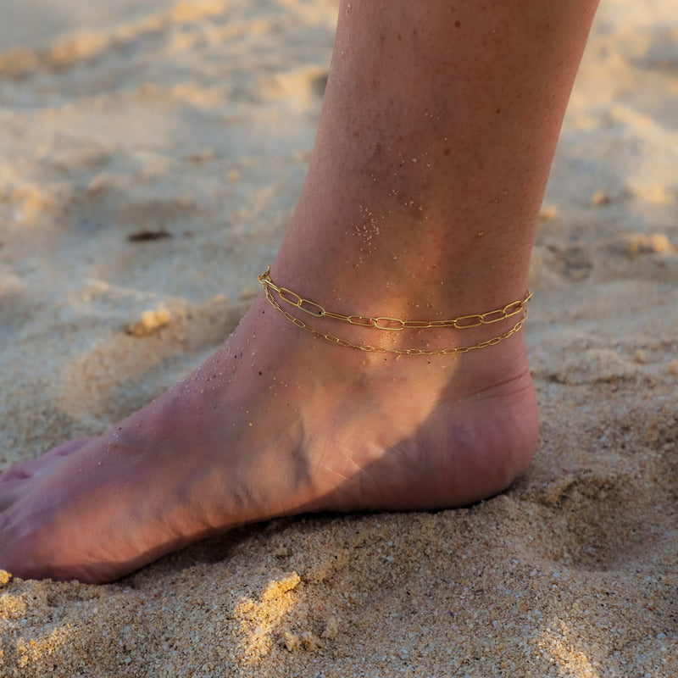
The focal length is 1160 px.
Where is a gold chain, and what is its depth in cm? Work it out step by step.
Position in the image: (392, 322)
Edge pixels: (273, 307), (519, 330)
Apparent size = √((519 - 273)² + (330 - 307)²) = 247 px
Actual size ≈ 8.3 cm
Depth = focal length × actual size / apparent size = 1160 × 8.3 / 247 = 39.0 cm
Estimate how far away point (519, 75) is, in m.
0.345
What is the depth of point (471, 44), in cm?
34.0
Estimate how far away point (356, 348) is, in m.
0.389
